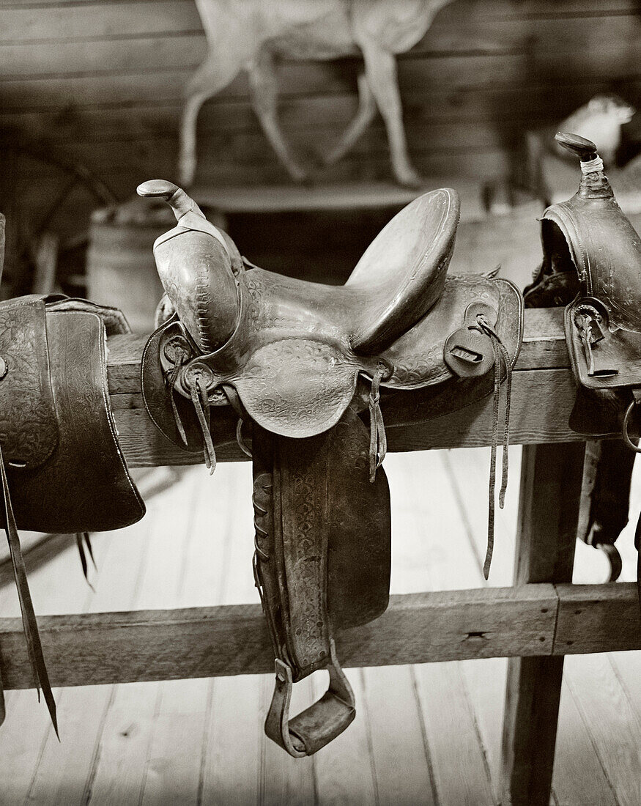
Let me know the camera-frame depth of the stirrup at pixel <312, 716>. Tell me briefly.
Close to 2.07 m.
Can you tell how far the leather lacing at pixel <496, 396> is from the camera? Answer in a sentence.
I'd say 1.99 m.
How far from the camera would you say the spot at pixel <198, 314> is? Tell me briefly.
1.88 m, roughly.
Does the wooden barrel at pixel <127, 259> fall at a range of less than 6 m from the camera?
Yes
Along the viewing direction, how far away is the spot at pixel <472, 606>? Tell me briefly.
About 2.25 m from the camera.
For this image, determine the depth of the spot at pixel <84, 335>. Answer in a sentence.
It's roughly 2.01 m from the lens.
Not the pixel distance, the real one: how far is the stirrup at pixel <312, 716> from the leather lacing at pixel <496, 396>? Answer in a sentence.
The distance is about 0.61 m.
